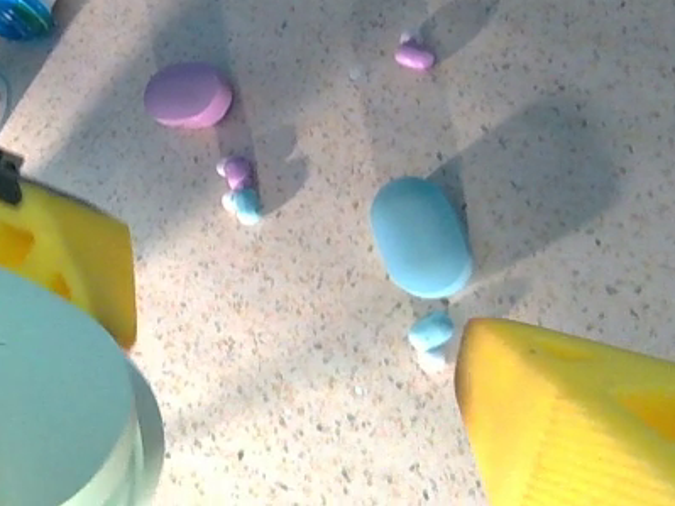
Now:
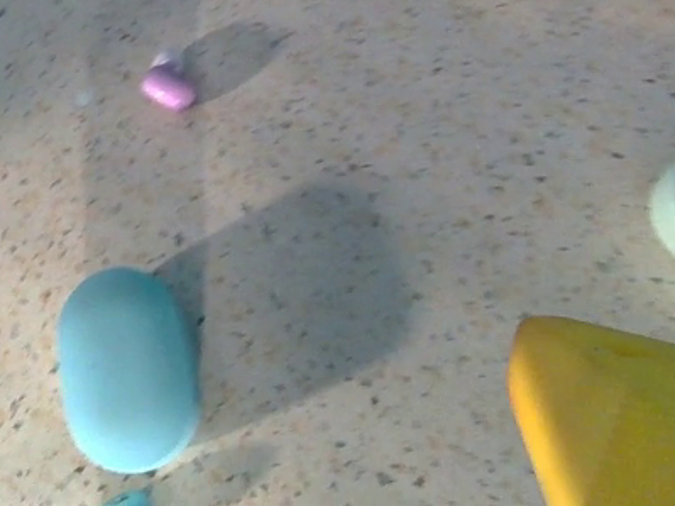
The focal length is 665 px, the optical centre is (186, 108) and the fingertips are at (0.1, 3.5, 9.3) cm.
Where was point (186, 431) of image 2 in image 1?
[466, 271]
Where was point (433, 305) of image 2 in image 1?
[636, 174]
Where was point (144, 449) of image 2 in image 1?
[439, 281]
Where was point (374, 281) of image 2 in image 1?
[588, 164]
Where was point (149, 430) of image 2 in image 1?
[441, 271]
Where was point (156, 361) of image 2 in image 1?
[437, 229]
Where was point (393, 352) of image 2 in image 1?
[608, 209]
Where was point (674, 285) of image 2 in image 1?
out of view
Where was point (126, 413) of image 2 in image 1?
[423, 263]
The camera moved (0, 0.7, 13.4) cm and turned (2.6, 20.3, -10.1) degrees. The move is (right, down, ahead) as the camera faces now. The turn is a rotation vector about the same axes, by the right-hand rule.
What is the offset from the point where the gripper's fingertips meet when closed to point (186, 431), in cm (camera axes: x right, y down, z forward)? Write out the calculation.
In image 1: (466, 271)
Lens distortion: small
With the camera's turn undone = (466, 271) rotated by (-2.6, -20.3, 10.1) degrees = (186, 315)
Parallax in y = 315 - 431 = -116 px
Pixels from centre = 315 - 108 = 207 px
Depth = (focal length * move down - pixels from centre * move ahead) / parallax = (665 * 0.7 - 207 * 13.4) / (-116) = (465.5 - 2773.8) / (-116) = -2308.3 / (-116) = 19.9 cm
Right of the camera = (x - centre x) * depth / focal length = (186 - 186) * 19.9 / 665 = 0.0 cm
Down from the camera = (y - centre y) * depth / focal length = (431 - 108) * 19.9 / 665 = 9.7 cm
Offset = (right, down, depth) - fingertips = (0.0, 9.7, 19.9) - (0.1, 3.5, 9.3) = (-0.1, 6.2, 10.6) cm
If I closed now, would that point be between the fingertips? no
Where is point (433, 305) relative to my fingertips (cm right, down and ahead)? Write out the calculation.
In image 1: (636, 174)
Lens distortion: small
With the camera's turn undone = (636, 174) rotated by (-2.6, -20.3, 10.1) degrees = (335, 241)
Parallax in x = 335 - 433 = -98 px
Pixels from centre = 335 - 186 = 149 px
Depth = (focal length * move right - pixels from centre * move ahead) / parallax = (665 * 0 - 149 * 13.4) / (-98) = (0 - 1996.6) / (-98) = -1996.6 / (-98) = 20.4 cm
Right of the camera = (x - centre x) * depth / focal length = (433 - 186) * 20.4 / 665 = 7.6 cm
Down from the camera = (y - centre y) * depth / focal length = (305 - 108) * 20.4 / 665 = 6.0 cm
Offset = (right, down, depth) - fingertips = (7.6, 6.0, 20.4) - (0.1, 3.5, 9.3) = (7.5, 2.5, 11.1) cm
If I closed now, would that point be between the fingertips? no
